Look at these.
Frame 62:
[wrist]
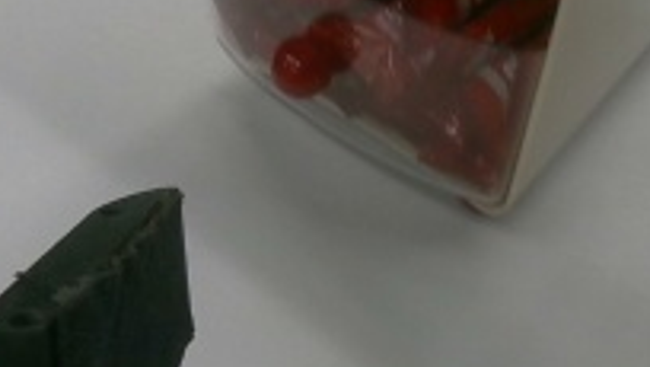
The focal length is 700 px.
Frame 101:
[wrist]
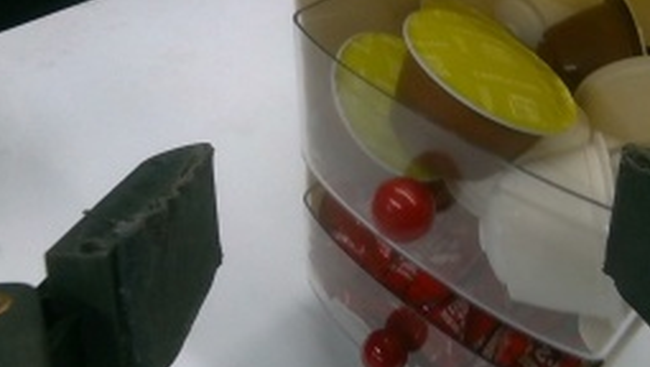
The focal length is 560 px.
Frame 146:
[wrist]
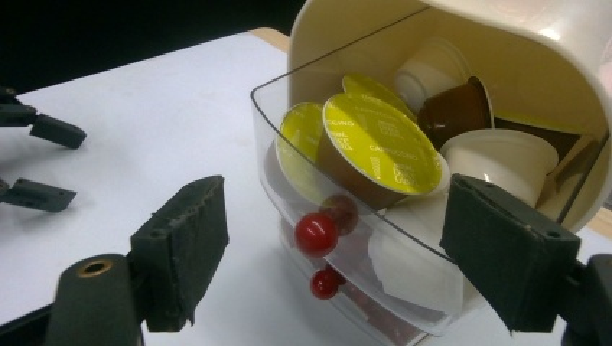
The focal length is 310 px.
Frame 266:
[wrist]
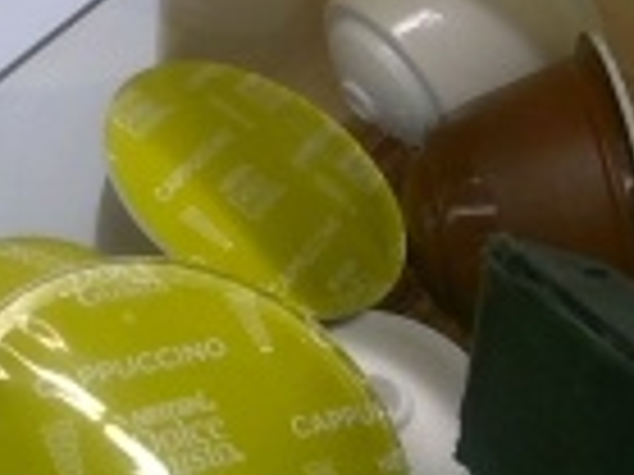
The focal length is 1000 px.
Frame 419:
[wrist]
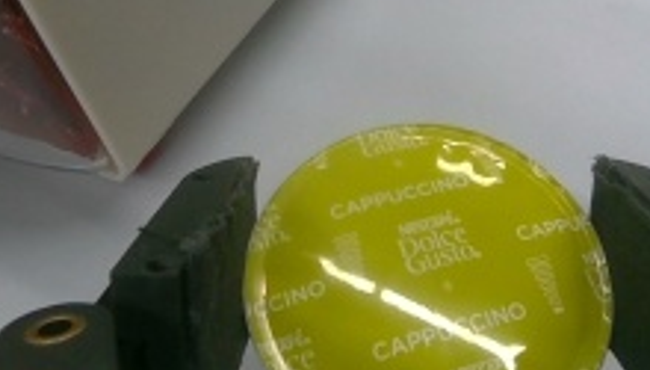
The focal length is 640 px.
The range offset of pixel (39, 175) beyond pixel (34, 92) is 44 millimeters.
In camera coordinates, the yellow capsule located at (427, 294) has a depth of 85 millimeters.
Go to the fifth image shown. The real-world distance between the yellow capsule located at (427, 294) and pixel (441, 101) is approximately 97 millimeters.
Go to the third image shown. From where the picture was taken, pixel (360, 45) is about 170 millimeters away.
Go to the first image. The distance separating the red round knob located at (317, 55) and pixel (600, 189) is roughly 112 millimeters.
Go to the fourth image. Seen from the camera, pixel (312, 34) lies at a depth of 199 millimeters.
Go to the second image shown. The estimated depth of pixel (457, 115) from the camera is 150 millimeters.
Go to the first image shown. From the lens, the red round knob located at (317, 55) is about 189 millimeters away.
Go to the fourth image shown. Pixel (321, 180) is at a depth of 165 millimeters.
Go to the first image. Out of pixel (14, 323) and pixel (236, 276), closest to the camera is pixel (14, 323).
